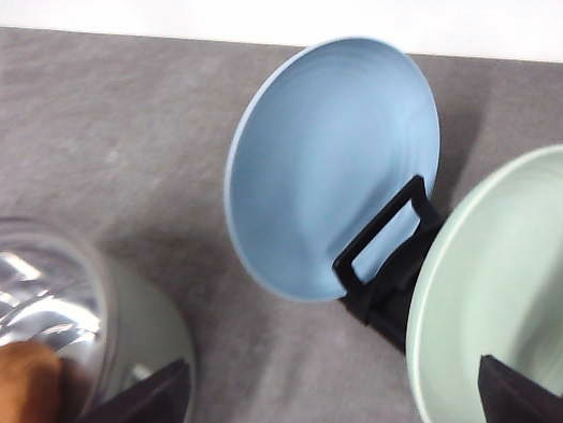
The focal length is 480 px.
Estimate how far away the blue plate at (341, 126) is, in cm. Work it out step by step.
True span ≈ 19.7 cm
Opposite edges: (242, 261), (412, 61)
Apparent span = √((412 − 242)² + (261 − 61)²) = 262 px
Depth = focal length × true span / apparent span = 480 × 19.7 / 262 = 36.1 cm
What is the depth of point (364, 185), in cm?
41.1
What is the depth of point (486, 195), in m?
0.258
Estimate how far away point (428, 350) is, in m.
0.275
